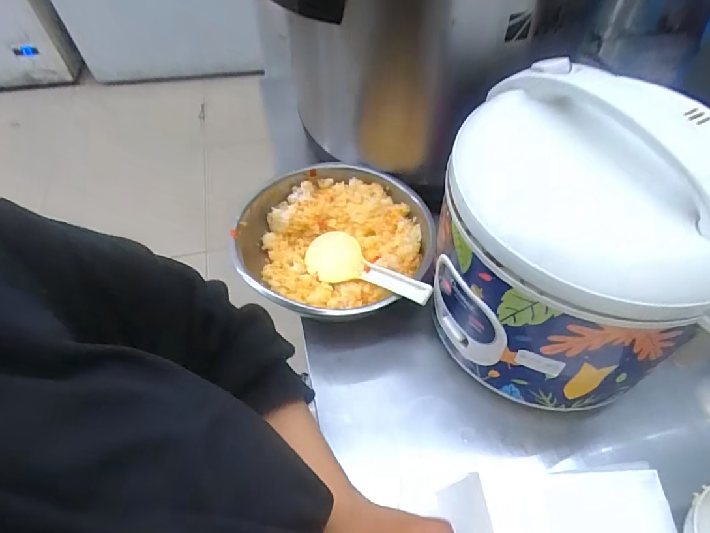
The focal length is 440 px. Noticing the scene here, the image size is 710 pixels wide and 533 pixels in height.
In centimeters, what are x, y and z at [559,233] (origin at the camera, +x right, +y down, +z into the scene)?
(20.1, -3.2, 41.8)

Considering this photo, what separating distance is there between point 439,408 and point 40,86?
2.667m

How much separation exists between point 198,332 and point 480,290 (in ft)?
0.684

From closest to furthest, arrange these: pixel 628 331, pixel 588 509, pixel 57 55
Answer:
pixel 628 331, pixel 588 509, pixel 57 55

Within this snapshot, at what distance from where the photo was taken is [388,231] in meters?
0.532

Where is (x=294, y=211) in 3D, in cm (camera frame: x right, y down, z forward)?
(-7.1, -6.5, 55.9)

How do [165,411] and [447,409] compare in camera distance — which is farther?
[447,409]

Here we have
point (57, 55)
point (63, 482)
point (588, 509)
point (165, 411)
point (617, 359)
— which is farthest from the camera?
point (57, 55)

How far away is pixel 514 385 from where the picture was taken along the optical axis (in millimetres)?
393

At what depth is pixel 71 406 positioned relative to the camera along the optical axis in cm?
18.4

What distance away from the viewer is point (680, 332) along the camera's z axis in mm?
283

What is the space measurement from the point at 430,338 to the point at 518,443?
0.464 ft

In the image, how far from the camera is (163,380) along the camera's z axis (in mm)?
228

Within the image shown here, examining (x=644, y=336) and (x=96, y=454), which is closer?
(x=96, y=454)

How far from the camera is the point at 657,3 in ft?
2.879

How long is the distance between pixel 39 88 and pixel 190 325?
2.636 meters

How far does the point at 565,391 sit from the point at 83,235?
1.261ft

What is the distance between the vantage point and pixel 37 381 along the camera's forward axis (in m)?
0.179

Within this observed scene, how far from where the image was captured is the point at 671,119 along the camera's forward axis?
13.11 inches

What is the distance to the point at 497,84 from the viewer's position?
0.391 metres

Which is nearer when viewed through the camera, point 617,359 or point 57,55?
point 617,359

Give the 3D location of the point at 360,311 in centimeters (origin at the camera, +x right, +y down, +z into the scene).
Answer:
(0.7, 4.6, 43.9)

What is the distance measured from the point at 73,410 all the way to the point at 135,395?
0.028m
